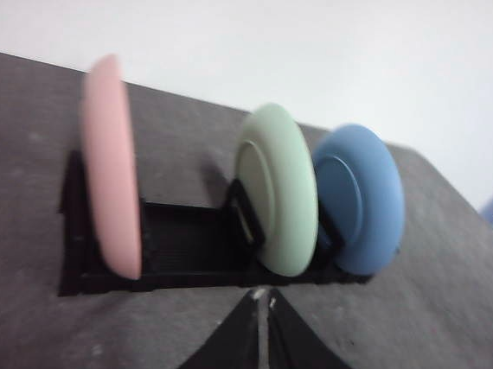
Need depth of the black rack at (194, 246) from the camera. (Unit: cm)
About 47.0 centimetres from the camera.
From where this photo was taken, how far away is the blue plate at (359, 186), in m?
Depth: 0.445 metres.
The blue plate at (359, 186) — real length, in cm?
Roughly 17.9 centimetres at its longest.
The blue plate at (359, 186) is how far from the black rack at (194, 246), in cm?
~20.6 centimetres
